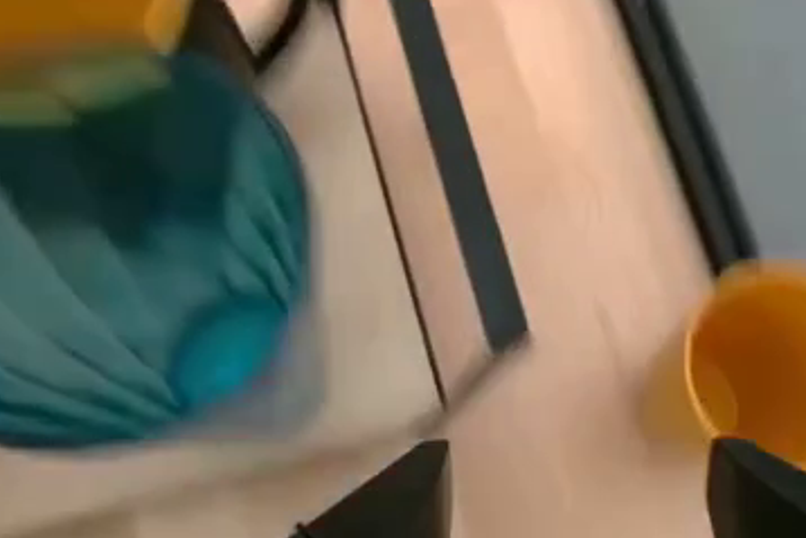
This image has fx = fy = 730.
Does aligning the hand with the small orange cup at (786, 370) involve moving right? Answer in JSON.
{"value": true}
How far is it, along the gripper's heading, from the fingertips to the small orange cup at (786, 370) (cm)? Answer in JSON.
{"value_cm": 20.2}
